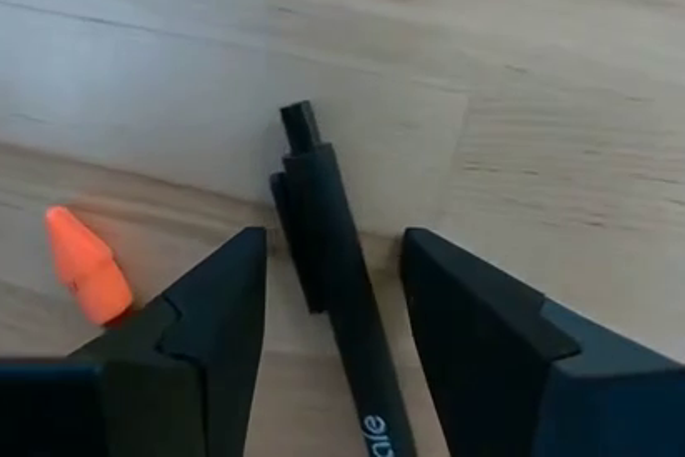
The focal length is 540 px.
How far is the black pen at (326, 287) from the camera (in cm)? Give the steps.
Real size ≈ 1.4 cm
Endpoints: (303, 294), (369, 276)
Apparent size = sqrt((369 - 303)^2 + (294 - 276)^2) = 68 px
Depth = focal length * real size / apparent size = 540 * 1.4 / 68 = 11.1 cm
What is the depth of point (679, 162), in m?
0.101
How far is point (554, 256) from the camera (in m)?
0.106
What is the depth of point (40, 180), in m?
0.111
